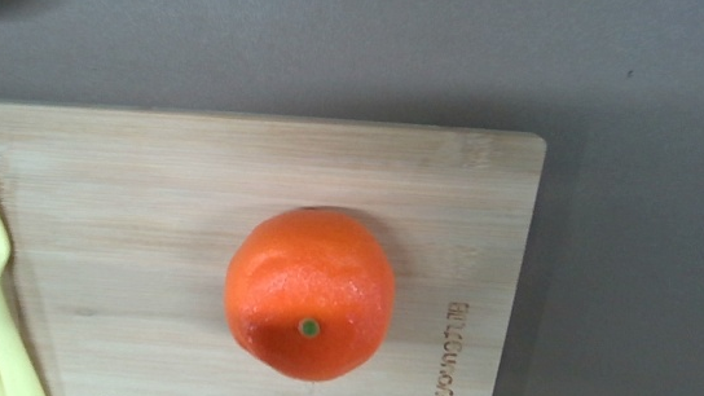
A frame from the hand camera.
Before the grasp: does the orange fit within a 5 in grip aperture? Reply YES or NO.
YES
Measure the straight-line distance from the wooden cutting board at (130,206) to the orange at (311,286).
They're about 4.2 in apart.
